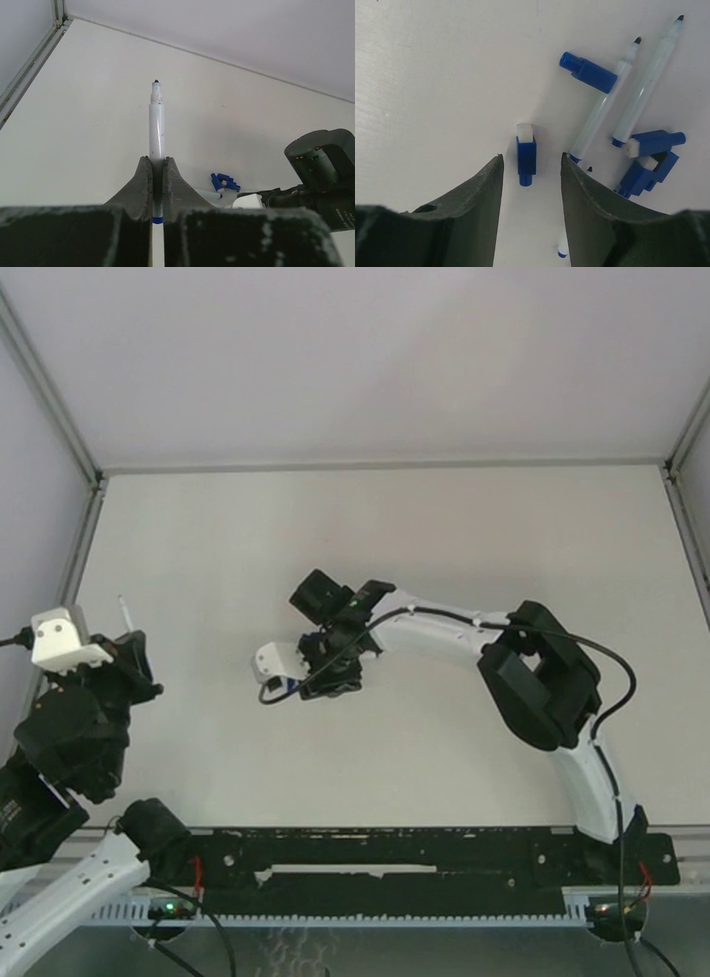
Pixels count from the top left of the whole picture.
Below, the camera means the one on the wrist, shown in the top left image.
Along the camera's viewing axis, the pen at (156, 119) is 14 centimetres out.
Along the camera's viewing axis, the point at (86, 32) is 64 centimetres out.
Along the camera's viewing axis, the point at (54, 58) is 55 centimetres out.
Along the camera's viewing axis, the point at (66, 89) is 51 centimetres out.
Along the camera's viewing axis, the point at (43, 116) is 46 centimetres out.
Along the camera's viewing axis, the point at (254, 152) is 57 centimetres out.
